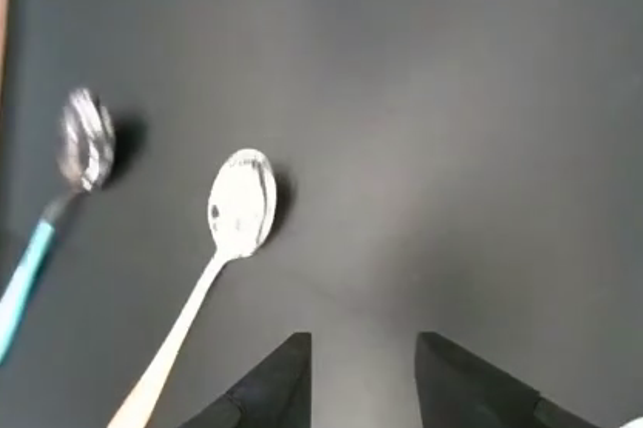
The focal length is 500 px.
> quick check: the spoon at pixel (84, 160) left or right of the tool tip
Left.
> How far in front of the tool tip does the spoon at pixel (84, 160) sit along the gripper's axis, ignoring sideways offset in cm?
17.5cm.
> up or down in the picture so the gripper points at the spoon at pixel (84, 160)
Up.
